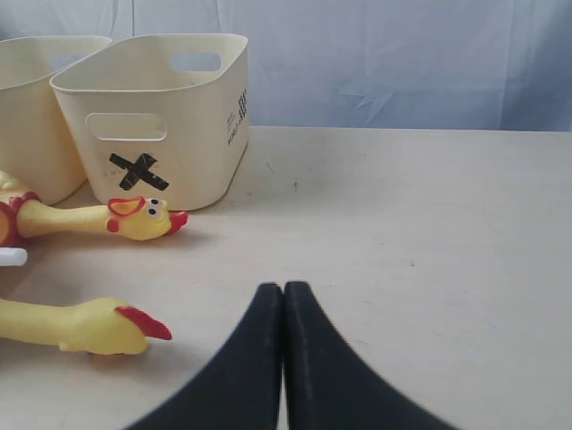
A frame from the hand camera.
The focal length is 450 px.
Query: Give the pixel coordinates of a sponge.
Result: No sponge visible
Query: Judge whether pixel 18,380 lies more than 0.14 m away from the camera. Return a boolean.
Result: True
